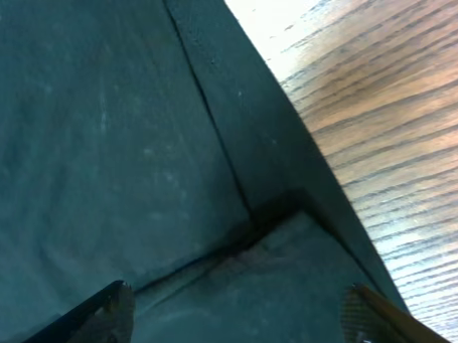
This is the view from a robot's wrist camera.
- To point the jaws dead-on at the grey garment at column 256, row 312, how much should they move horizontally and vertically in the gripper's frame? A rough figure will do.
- 1 cm to the right, 7 cm down.
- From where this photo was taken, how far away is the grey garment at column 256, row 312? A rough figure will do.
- Around 19 cm.
